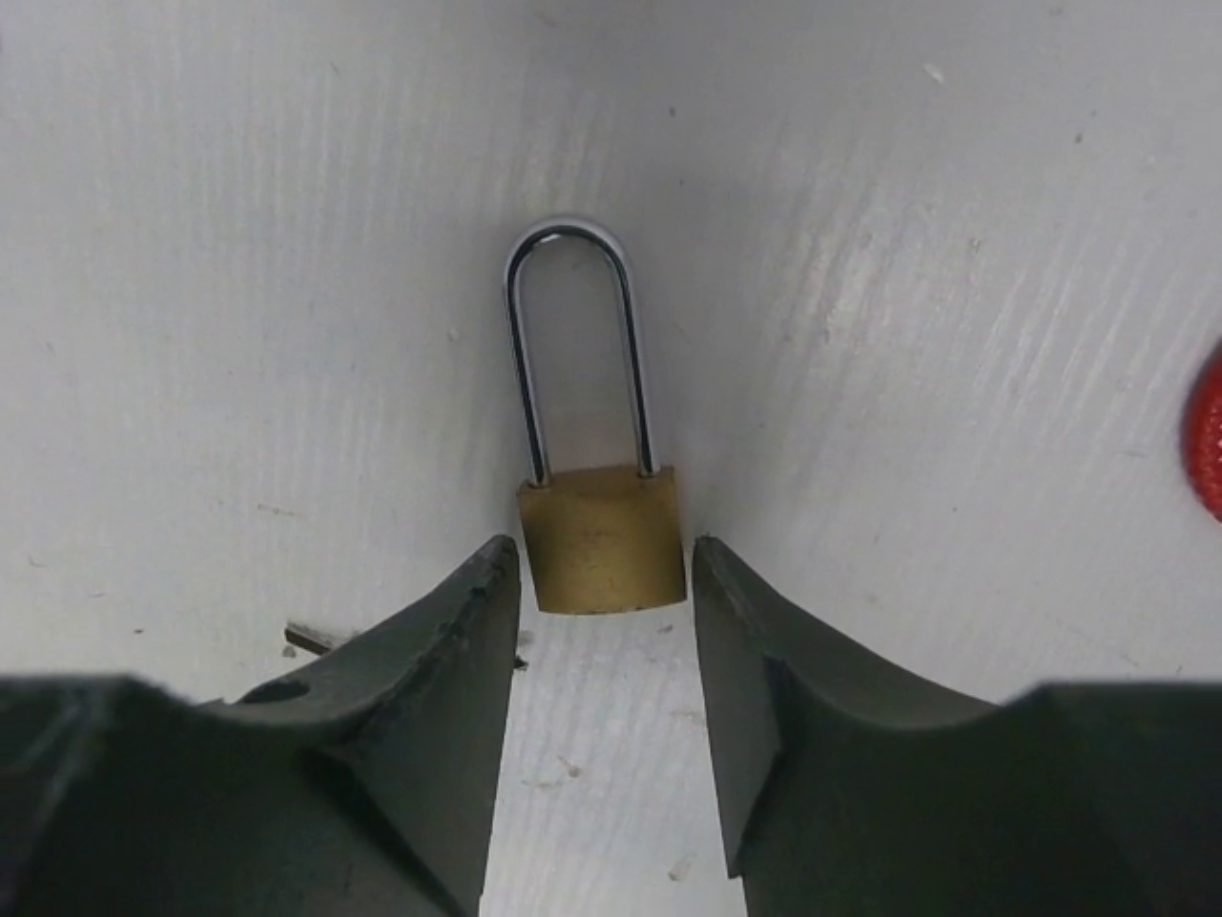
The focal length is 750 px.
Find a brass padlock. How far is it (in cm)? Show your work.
Pixel: (600, 526)
Endpoints: (568, 219), (609, 612)
Size in pixels = sqrt((609 - 568)^2 + (612 - 219)^2) = 395 px
Physical size ≈ 7.3 cm
Distance from the camera = focal length * physical size / size in pixels = 750 * 7.3 / 395 = 13.9 cm
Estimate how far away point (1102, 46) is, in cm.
11.3
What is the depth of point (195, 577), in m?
0.163
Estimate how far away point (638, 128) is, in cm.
12.2
